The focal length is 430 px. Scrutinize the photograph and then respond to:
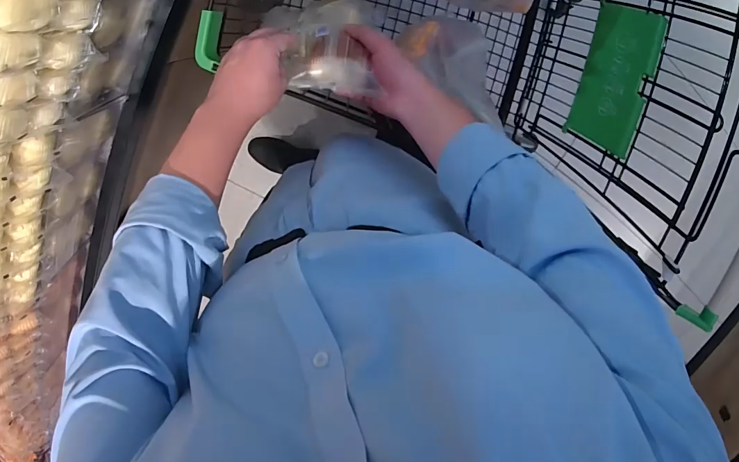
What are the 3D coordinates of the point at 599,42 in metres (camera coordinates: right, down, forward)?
(0.436, -0.344, 0.651)

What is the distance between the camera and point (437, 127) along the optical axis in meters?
0.46

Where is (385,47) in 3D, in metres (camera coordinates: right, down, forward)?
(0.026, -0.221, 0.487)

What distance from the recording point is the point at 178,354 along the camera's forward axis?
305 millimetres

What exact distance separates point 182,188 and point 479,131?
11.20 inches

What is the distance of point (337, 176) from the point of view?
0.46 meters

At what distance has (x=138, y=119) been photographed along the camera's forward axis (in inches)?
25.23

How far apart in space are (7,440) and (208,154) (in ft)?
2.71

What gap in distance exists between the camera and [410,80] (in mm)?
474

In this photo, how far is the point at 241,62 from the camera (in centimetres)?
42.0

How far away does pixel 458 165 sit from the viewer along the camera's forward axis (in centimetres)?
41.9

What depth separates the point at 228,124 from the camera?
39.0 cm

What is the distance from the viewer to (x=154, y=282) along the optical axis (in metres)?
0.30

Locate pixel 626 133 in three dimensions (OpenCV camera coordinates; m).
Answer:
(0.436, -0.165, 0.609)
